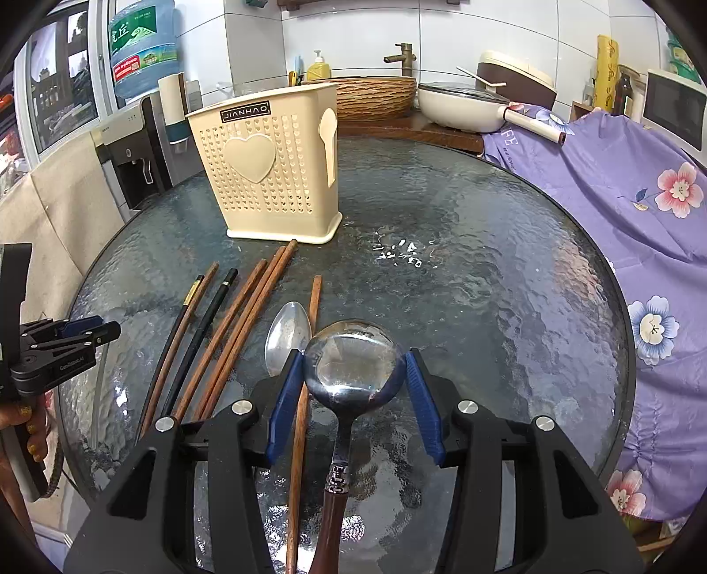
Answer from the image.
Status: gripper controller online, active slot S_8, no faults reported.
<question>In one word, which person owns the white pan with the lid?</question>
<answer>Unknown</answer>
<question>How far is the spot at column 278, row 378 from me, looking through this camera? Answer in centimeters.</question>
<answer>9.3</answer>
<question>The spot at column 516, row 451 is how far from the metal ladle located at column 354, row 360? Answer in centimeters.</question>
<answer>7.3</answer>
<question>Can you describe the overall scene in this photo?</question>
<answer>A black gripper with blue pads is positioned around a metal ladle on a dark, textured glass table, with chopsticks and another spoon lying nearby. A cream utensil basket stands toward the back of the table, and a purple floral cloth hangs on the right. Behind it are a white tiled wall, a tap, a woven basin and a lidded pan, with a water bottle on a dispenser at the left.</answer>
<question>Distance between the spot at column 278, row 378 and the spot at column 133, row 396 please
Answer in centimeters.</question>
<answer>17.7</answer>
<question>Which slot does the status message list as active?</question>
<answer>The active slot is S_8.</answer>
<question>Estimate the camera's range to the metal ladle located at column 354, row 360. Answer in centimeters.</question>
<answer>11.1</answer>
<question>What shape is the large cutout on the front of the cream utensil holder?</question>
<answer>A heart</answer>
